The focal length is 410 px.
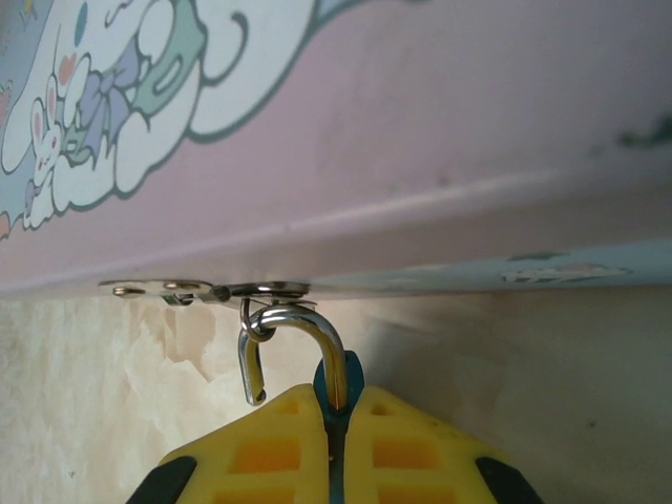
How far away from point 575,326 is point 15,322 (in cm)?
40.2

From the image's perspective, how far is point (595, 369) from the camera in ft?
0.258

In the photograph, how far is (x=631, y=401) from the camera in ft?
0.244

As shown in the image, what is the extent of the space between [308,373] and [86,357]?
172 mm

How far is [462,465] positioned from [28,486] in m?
0.309

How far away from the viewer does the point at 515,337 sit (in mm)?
89

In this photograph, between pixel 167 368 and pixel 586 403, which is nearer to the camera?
pixel 586 403

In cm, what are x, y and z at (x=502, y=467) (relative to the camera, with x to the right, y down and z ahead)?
(2.5, 3.1, 6.1)

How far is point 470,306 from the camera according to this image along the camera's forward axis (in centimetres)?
9.6

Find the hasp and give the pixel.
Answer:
(210, 289)

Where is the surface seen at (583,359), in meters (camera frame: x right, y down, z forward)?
(0.048, 0.020, 0.080)

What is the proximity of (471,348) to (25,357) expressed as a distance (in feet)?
1.114

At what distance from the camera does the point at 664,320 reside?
0.240ft

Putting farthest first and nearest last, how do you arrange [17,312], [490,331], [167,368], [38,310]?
[17,312]
[38,310]
[167,368]
[490,331]

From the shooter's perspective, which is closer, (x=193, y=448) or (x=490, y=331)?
(x=193, y=448)

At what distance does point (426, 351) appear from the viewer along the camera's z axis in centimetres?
10.2

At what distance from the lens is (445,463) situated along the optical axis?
0.063m

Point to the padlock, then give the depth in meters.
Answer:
(334, 362), 0.085 meters

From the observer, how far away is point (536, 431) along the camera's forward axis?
0.083 metres
